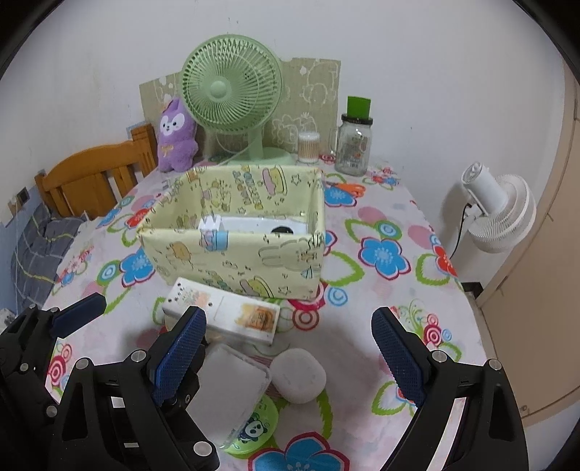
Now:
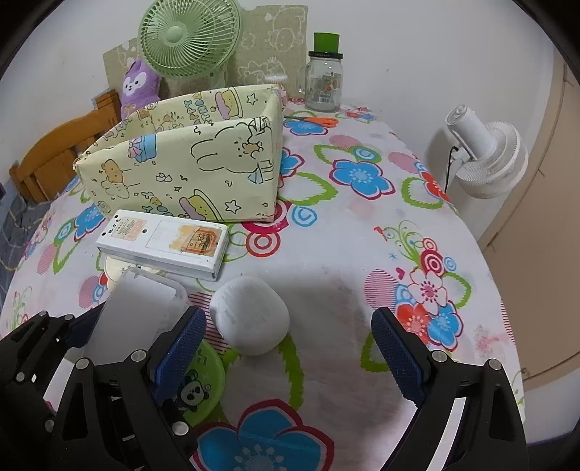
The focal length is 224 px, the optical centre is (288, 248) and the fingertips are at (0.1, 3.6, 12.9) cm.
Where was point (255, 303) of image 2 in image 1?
[305, 370]
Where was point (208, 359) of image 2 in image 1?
[267, 406]
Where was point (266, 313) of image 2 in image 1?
[313, 377]
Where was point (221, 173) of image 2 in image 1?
[280, 269]
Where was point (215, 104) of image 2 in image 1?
[262, 179]
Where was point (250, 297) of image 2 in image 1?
[302, 366]
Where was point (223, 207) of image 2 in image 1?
[276, 289]
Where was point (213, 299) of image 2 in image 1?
[272, 364]
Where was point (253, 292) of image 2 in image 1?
[304, 363]
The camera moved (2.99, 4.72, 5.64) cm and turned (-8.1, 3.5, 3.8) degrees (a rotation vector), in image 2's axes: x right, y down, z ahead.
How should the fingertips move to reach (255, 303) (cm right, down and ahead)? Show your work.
Match in image 1: (305, 370)
Lens distortion: too large to triangulate
Depth ≈ 13.5 cm
Right of the camera = (x − centre x) × depth ÷ focal length = (255 − 288) × 13.5 ÷ 224 = -2.0 cm
Down from the camera = (y − centre y) × depth ÷ focal length = (303 − 248) × 13.5 ÷ 224 = 3.3 cm
Offset = (right, down, depth) − fingertips = (-2.0, 3.3, 13.5) − (0.1, 3.6, 12.9) = (-2.1, -0.3, 0.6) cm
If I closed now, would that point be between the fingertips? maybe
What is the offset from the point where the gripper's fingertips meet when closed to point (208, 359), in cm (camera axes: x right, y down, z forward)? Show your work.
Match in image 1: (267, 406)
Lens distortion: too large to triangulate
Depth ≈ 12.2 cm
Right of the camera ≈ -5.0 cm
Down from the camera ≈ 7.0 cm
Offset = (right, down, depth) − fingertips = (-5.0, 7.0, 12.2) − (0.1, 3.6, 12.9) = (-5.1, 3.4, -0.7) cm
If I closed now, would that point be between the fingertips? no
